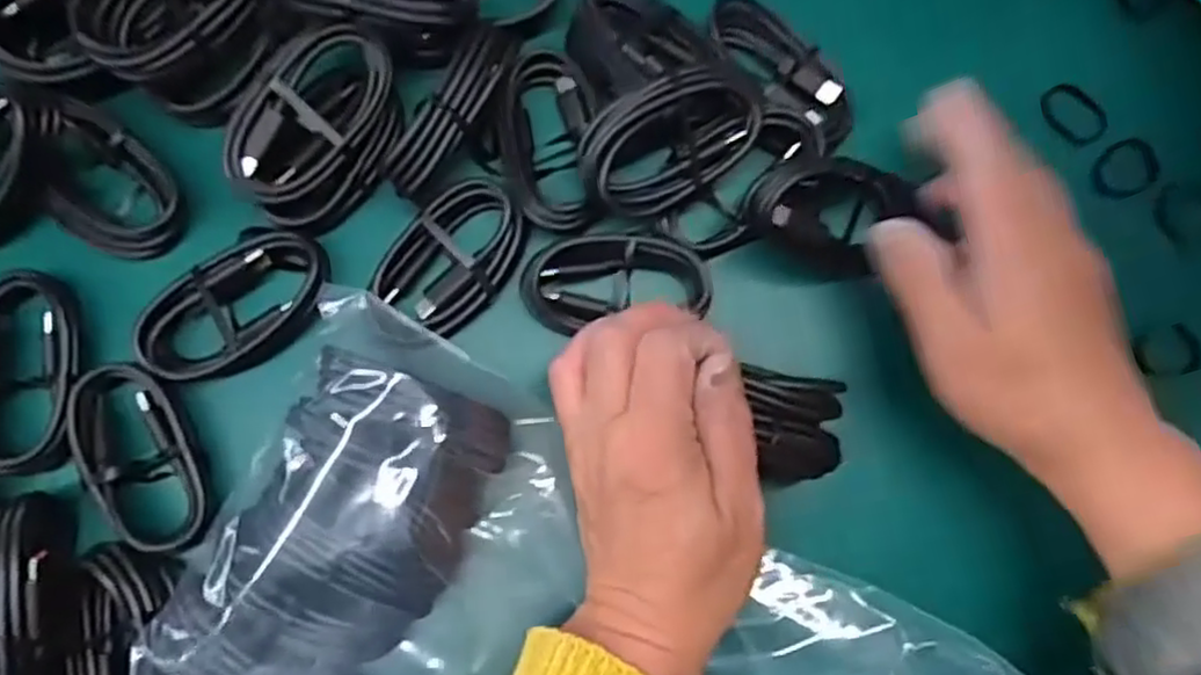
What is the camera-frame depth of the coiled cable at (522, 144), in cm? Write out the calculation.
Opposite edges: (531, 51), (555, 234)
Real span across the view ≈ 7.5 cm
Span in pixels = √((555 - 531)² + (234 - 51)²) = 185 px
Focal length ≈ 800 px
Distance = focal length × real span / span in pixels = 800 × 7.5 / 185 = 32.4 cm
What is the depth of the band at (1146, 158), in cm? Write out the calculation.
Opposite edges: (1090, 169), (1159, 169)
Real span across the view ≈ 3.0 cm
Span in pixels = 1159 - 1090 = 69 px
Distance = focal length × real span / span in pixels = 800 × 3.0 / 69 = 34.8 cm
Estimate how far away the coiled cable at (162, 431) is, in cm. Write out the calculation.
Opposite edges: (96, 368), (178, 552)
Real span across the view ≈ 7.5 cm
Span in pixels = √((178 - 96)² + (552 - 368)²) = 201 px
Distance = focal length × real span / span in pixels = 800 × 7.5 / 201 = 29.9 cm
